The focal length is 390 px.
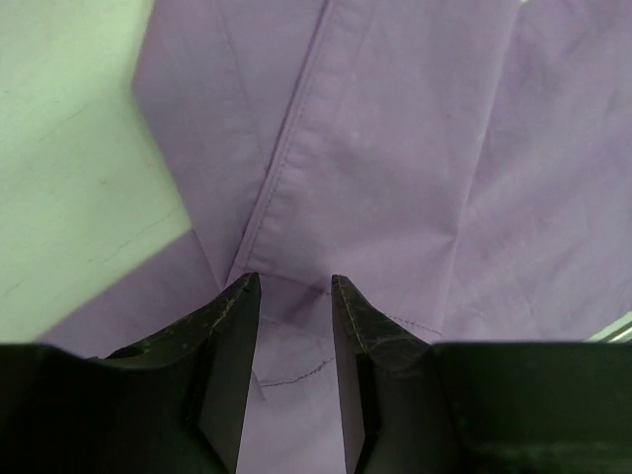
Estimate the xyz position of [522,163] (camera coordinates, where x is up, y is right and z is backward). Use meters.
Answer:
(0.032, 0.089, -0.160)

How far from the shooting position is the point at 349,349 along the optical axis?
3.50 inches

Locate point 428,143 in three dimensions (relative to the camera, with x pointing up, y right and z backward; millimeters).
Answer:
(36, 44, -142)

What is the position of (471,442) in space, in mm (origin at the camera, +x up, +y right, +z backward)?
(-16, 13, -31)

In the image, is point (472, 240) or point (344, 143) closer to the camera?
point (344, 143)

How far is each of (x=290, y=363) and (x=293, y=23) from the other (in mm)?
137

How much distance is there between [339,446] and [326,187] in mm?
154

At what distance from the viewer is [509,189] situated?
164 millimetres

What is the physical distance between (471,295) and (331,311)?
0.233ft

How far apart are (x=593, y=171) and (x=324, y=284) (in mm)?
130

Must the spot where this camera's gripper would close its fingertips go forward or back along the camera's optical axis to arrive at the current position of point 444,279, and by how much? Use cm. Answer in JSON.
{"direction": "forward", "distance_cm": 2.2}

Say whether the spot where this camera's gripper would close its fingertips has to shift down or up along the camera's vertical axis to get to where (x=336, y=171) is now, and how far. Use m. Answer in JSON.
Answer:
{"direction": "up", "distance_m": 0.042}

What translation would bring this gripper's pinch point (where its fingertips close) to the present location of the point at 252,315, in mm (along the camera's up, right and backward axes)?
(-10, -15, 12)

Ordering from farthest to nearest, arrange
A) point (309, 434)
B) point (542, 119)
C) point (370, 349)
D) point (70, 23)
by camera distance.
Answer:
point (309, 434), point (542, 119), point (70, 23), point (370, 349)

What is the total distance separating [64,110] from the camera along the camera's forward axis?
0.119 metres

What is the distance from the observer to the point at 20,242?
0.134m

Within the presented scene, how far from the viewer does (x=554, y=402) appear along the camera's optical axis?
31mm

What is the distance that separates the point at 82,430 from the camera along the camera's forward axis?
0.044 m

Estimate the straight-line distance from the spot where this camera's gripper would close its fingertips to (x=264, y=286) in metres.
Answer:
0.015

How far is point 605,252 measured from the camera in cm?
19.2

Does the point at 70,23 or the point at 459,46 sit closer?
the point at 70,23

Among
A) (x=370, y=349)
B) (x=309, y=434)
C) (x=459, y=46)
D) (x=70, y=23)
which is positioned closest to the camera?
(x=370, y=349)

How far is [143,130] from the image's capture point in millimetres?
127

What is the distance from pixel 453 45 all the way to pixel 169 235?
0.397 feet

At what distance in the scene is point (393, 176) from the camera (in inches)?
5.71

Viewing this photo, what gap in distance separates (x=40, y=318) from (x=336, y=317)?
0.373 ft
